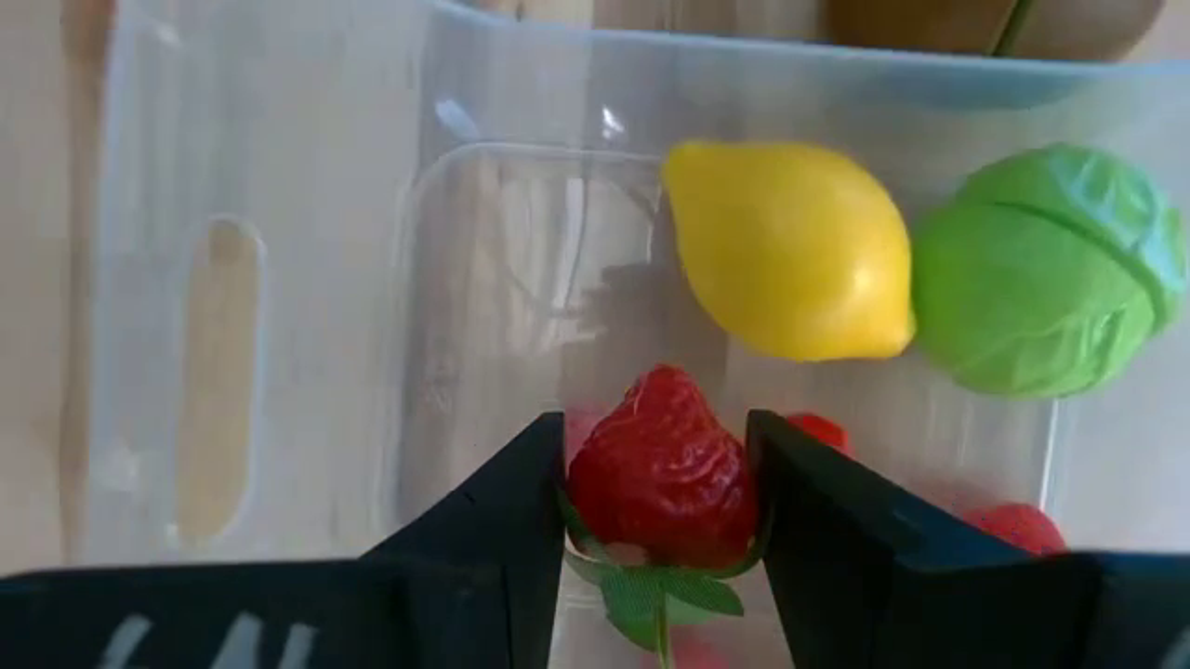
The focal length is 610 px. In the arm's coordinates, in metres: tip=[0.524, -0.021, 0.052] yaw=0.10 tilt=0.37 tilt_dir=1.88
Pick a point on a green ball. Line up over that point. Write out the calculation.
Green ball: pixel (1042, 246)
Spot straight below the gripper: (662, 439)
Gap right in the image ≈ 0.071 m
Gap up in the image ≈ 0.036 m
Image right, in the arm's axes = (cos(yaw), sin(yaw)) = (cos(0.10), sin(0.10)) = (0.995, 0.100)
Image up, in the arm's axes = (-sin(yaw), cos(yaw)) = (-0.100, 0.995)
Move = gap right × image right + gap up × image up = 0.071 × (0.995, 0.100) + 0.036 × (-0.100, 0.995) = (0.067, 0.043) m
New position = tip + move = (0.524, -0.021) + (0.067, 0.043) = (0.591, 0.022) m
Length of the move = √(0.067² + 0.043²) = 0.080 m
Lined up already (within 0.02 m)? 0.080 ≥ 0.02, so no
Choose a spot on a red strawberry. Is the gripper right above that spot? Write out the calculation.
Red strawberry: pixel (662, 487)
Spot straight below the gripper: (662, 439)
Gap right in the image ≈ 0.000 m
Gap up in the image ≈ -0.003 m
Image right, in the arm's axes = (cos(yaw), sin(yaw)) = (cos(0.10), sin(0.10)) = (0.995, 0.100)
Image up, in the arm's axes = (-sin(yaw), cos(yaw)) = (-0.100, 0.995)
Move = gap right × image right + gap up × image up = 0.000 × (0.995, 0.100) + (-0.003) × (-0.100, 0.995) = (0.000, -0.003) m
New position = tip + move = (0.524, -0.021) + (0.000, -0.003) = (0.524, -0.024) m
Length of the move = √(0.000² + (-0.003)²) = 0.003 m
Lined up (within 0.02 m)? 0.003 < 0.02, so yes
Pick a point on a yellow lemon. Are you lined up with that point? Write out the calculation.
Yellow lemon: pixel (791, 249)
Spot straight below the gripper: (662, 439)
Gap right in the image ≈ 0.025 m
Gap up in the image ≈ 0.036 m
Image right, in the arm's axes = (cos(yaw), sin(yaw)) = (cos(0.10), sin(0.10)) = (0.995, 0.100)
Image up, in the arm's axes = (-sin(yaw), cos(yaw)) = (-0.100, 0.995)
Move = gap right × image right + gap up × image up = 0.025 × (0.995, 0.100) + 0.036 × (-0.100, 0.995) = (0.021, 0.038) m
New position = tip + move = (0.524, -0.021) + (0.021, 0.038) = (0.545, 0.017) m
Length of the move = √(0.021² + 0.038²) = 0.043 m
Lined up (within 0.02 m)? 0.043 ≥ 0.02, so no
